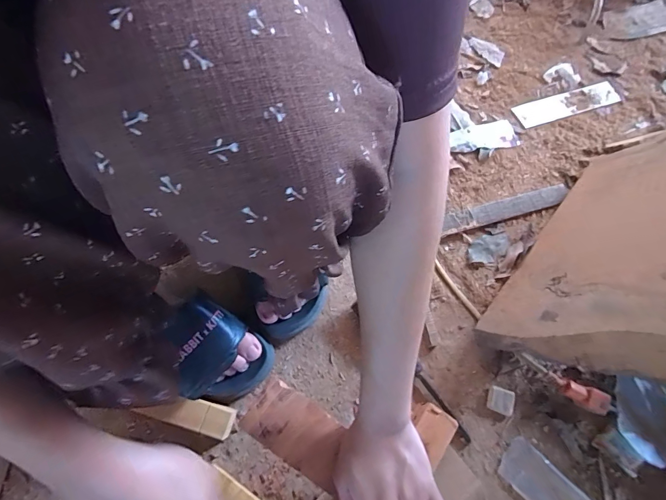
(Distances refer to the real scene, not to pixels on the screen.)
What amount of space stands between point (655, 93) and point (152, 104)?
102.0 centimetres

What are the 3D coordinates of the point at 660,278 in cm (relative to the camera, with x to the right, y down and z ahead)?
(32.0, 2.8, 36.8)

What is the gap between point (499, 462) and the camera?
18.79 inches

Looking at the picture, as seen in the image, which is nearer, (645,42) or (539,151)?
(539,151)

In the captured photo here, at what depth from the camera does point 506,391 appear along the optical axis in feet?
1.66

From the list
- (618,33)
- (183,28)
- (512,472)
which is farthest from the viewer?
(618,33)

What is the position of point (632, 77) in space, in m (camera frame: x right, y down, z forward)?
(0.629, -0.362, 0.792)

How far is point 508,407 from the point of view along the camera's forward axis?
0.50 meters

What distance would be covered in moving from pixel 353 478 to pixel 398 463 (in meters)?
0.04

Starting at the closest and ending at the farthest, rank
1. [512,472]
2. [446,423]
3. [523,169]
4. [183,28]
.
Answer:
1. [183,28]
2. [446,423]
3. [512,472]
4. [523,169]

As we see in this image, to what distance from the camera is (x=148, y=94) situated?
0.304 feet

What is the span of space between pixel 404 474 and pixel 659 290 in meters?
0.29

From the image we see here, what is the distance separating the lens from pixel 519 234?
1.969ft

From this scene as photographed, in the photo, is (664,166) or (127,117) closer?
(127,117)

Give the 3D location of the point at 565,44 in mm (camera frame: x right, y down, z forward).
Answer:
(500, -443, 811)

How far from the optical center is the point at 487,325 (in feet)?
1.69

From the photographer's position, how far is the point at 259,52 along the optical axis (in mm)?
97

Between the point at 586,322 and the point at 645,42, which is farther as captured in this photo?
the point at 645,42

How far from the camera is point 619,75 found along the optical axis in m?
0.78

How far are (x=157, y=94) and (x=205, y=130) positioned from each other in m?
0.01

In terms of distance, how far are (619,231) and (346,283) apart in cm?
36.3

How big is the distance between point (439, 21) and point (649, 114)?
0.82 metres

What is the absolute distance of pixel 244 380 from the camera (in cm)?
47.6
